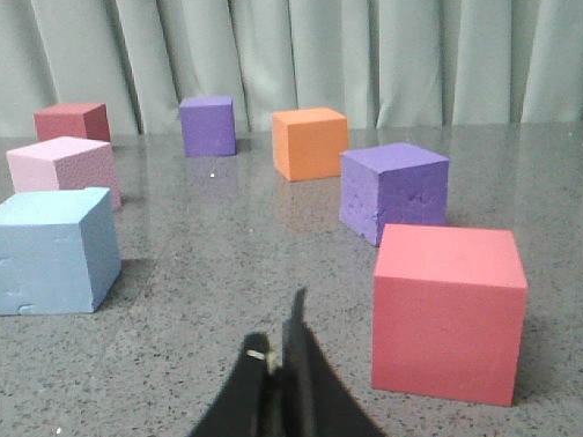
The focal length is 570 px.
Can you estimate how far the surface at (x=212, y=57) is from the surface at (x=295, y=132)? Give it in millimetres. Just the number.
250
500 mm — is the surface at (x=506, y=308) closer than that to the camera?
yes
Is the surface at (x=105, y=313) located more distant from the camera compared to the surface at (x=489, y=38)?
no
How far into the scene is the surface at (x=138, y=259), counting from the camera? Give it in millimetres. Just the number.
408
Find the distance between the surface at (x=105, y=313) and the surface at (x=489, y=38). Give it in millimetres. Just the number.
588
